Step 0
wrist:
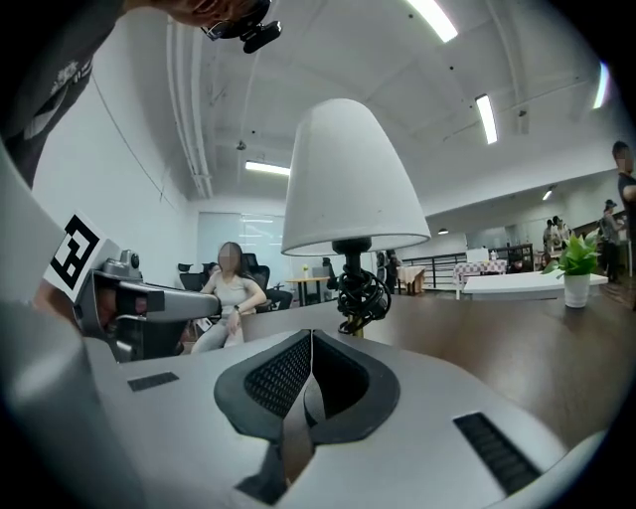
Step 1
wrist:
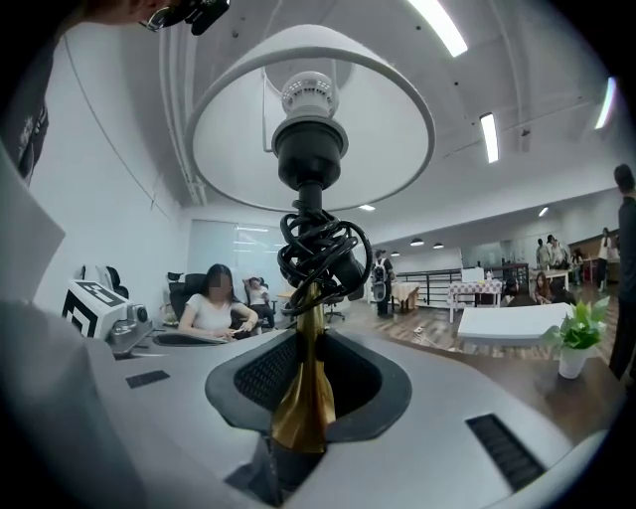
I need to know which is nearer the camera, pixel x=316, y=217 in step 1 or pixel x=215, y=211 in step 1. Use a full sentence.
Of pixel x=215, y=211 in step 1 and pixel x=316, y=217 in step 1, the one nearer the lens is pixel x=316, y=217 in step 1.

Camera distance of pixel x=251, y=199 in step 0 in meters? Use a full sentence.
The estimated depth of pixel x=251, y=199 in step 0 from the camera is 3.17 meters.

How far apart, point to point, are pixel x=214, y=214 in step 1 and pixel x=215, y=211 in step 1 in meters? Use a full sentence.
The segment joining pixel x=214, y=214 in step 1 and pixel x=215, y=211 in step 1 has a length of 0.09 meters.

